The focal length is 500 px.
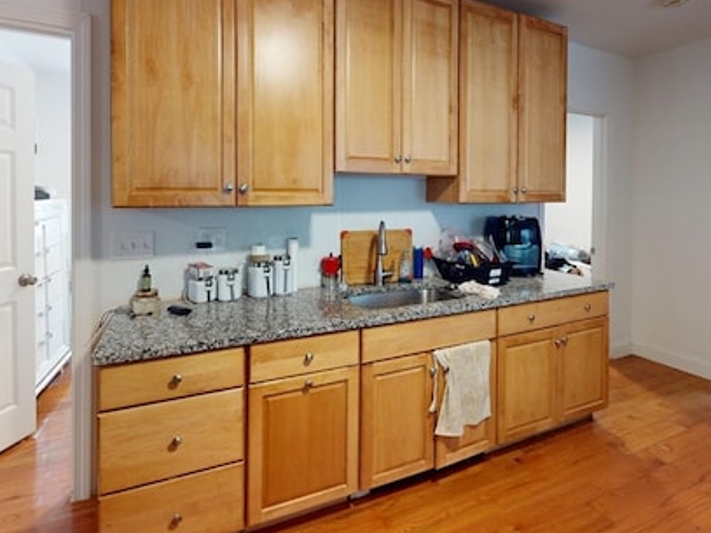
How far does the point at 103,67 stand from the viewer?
6.94 ft

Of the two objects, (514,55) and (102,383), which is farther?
(514,55)

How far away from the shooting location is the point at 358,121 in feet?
7.65

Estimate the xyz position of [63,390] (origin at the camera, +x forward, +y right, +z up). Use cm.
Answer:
(355, -202, -86)

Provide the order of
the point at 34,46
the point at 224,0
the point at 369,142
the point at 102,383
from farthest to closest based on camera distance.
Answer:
the point at 34,46, the point at 369,142, the point at 224,0, the point at 102,383

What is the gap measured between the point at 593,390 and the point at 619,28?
2.41 meters

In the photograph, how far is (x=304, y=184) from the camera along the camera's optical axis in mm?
2222

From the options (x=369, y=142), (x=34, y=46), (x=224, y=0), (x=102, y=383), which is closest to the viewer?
(x=102, y=383)

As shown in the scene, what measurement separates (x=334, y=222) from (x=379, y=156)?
0.47 metres

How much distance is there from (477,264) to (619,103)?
7.35ft

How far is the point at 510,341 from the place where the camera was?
8.13 feet

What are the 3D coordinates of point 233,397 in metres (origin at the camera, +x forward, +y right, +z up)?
(1.81, -0.44, -0.47)

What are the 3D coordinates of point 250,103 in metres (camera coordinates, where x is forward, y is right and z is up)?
(2.07, -0.43, 0.68)

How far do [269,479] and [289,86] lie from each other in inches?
62.8

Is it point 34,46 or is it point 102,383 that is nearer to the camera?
point 102,383

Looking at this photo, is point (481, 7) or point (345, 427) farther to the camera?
point (481, 7)

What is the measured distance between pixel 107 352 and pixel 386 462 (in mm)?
1217

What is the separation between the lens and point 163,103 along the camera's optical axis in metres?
1.92

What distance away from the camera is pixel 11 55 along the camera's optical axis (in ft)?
12.3

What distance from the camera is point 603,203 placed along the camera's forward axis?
396 cm

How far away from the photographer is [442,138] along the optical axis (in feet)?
8.47

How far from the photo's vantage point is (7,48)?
359cm

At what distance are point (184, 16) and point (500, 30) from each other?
1.71 meters
